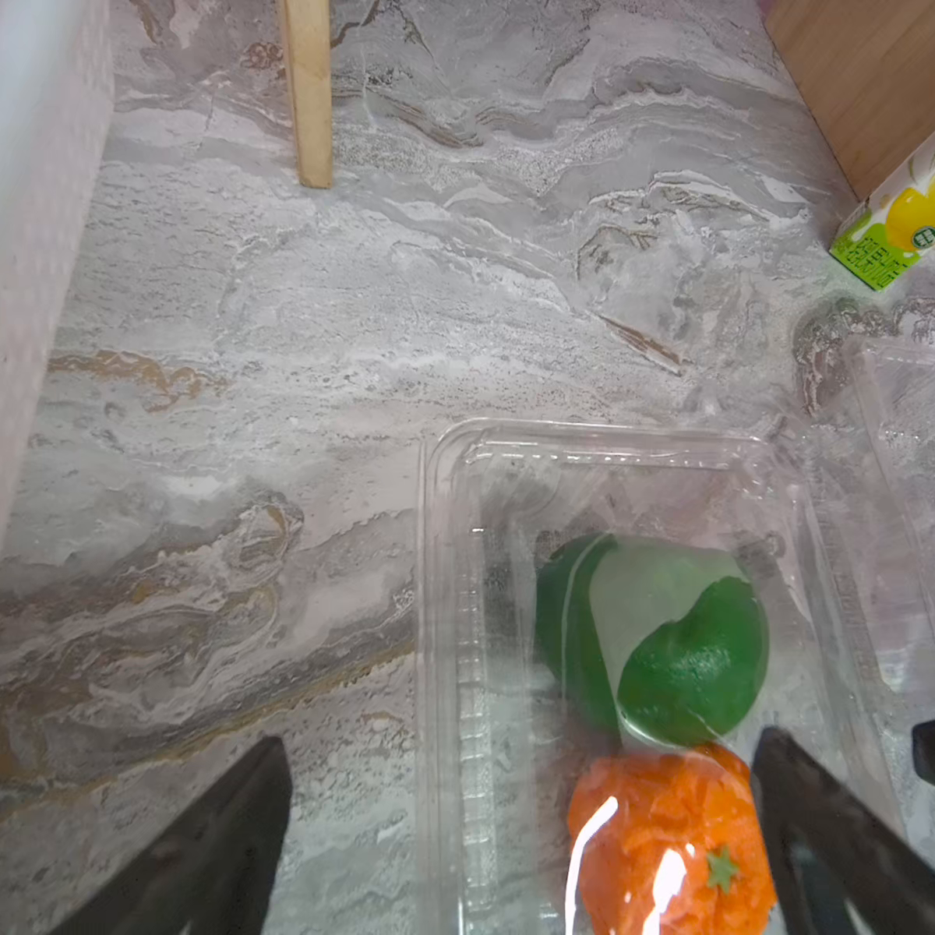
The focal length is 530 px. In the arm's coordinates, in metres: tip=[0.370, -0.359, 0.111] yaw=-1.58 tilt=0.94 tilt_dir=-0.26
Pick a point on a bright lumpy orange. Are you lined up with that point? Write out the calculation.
Bright lumpy orange: pixel (682, 796)
Going straight down, the gripper lands at: (435, 738)
Error right in the picture ≈ 0.061 m
Error up in the picture ≈ -0.013 m
Picture right, in the arm's axes = (cos(yaw), sin(yaw)) = (cos(-1.58), sin(-1.58)) = (-0.009, -1.000)
Picture up, in the arm's axes = (-sin(yaw), cos(yaw)) = (1.000, -0.009)
Move = error right × picture right + error up × picture up = 0.061 × (-0.009, -1.000) + (-0.013) × (1.000, -0.009) = (-0.014, -0.061) m
Goal = tip + move = (0.370, -0.359) + (-0.014, -0.061) = (0.356, -0.420) m
Length of the move = √((-0.014)² + (-0.061)²) = 0.063 m
Lined up (within 0.02 m)? 0.063 ≥ 0.02, so no
